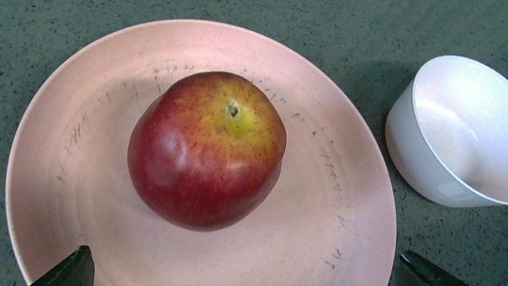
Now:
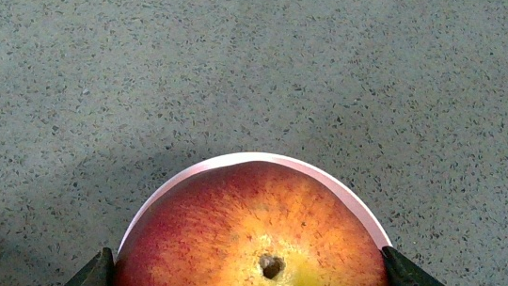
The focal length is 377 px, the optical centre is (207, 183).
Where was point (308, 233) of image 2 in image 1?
moved
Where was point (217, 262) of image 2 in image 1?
moved
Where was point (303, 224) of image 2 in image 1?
moved
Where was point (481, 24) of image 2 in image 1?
out of view
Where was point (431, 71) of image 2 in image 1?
out of view
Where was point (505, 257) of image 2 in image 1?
out of view
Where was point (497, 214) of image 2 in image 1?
out of view
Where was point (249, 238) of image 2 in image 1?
moved
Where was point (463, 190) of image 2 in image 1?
out of view
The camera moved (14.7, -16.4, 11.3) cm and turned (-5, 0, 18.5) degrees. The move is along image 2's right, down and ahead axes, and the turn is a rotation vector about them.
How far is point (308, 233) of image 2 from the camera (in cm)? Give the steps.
In image 1: it moved, so can't triangulate
Estimated depth ≈ 8.6 cm
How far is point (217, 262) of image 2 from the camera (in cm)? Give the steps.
In image 1: it moved, so can't triangulate
Estimated depth ≈ 8.2 cm
